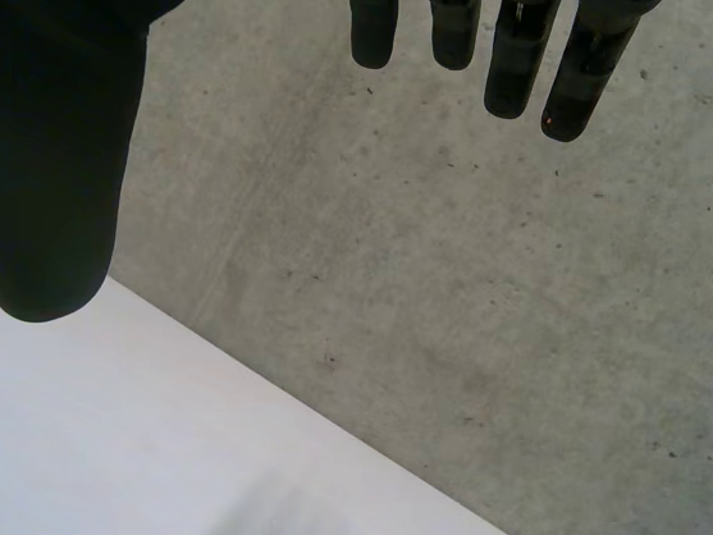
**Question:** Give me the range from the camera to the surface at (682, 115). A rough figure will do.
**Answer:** 23 inches.

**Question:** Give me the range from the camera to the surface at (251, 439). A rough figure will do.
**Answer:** 24 inches.

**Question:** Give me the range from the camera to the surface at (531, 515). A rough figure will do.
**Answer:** 27 inches.

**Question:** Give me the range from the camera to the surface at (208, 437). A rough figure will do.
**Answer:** 23 inches.

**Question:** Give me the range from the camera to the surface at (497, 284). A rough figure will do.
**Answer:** 26 inches.

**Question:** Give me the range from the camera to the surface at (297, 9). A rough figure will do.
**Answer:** 27 inches.

